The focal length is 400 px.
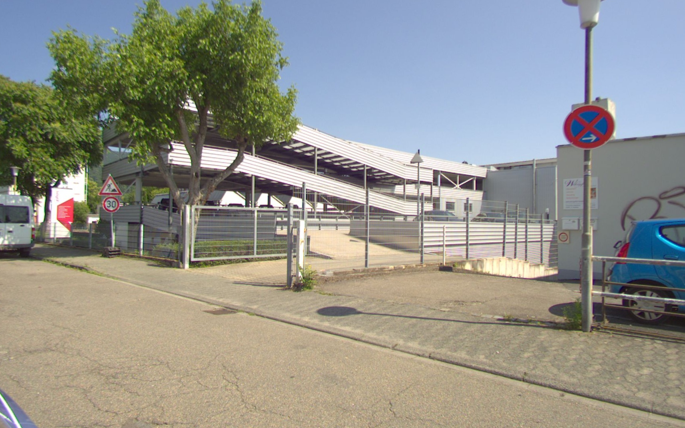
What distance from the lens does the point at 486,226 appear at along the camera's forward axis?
1453 centimetres

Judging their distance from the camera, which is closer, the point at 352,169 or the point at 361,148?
the point at 352,169

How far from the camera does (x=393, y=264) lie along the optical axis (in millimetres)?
13372

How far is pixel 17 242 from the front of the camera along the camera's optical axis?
14.4m

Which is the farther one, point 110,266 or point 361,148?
point 361,148

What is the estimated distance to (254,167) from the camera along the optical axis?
24283 mm

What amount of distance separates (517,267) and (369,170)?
1851 centimetres

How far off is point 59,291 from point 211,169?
1471cm

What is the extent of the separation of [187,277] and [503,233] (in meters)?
11.3

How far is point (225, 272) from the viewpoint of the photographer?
11453 mm

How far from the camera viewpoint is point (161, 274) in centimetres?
1112

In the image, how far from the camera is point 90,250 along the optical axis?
55.3 ft

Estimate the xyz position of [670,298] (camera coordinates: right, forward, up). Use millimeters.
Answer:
(4381, 5583, -1097)

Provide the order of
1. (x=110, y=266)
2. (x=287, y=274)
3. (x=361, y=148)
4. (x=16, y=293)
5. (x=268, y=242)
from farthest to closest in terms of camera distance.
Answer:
1. (x=361, y=148)
2. (x=268, y=242)
3. (x=110, y=266)
4. (x=287, y=274)
5. (x=16, y=293)

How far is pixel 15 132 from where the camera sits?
2612cm

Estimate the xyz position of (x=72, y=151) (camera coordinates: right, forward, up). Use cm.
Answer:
(-2084, 2982, 465)

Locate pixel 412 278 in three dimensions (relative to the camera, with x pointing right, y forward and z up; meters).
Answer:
(1.78, 10.28, -1.60)

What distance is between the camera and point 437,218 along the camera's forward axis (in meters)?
12.5

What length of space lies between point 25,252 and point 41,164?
1615 centimetres

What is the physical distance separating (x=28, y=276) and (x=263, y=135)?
984cm

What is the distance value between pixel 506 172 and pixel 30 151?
49.3 m

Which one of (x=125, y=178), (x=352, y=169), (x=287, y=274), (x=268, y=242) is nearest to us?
(x=287, y=274)
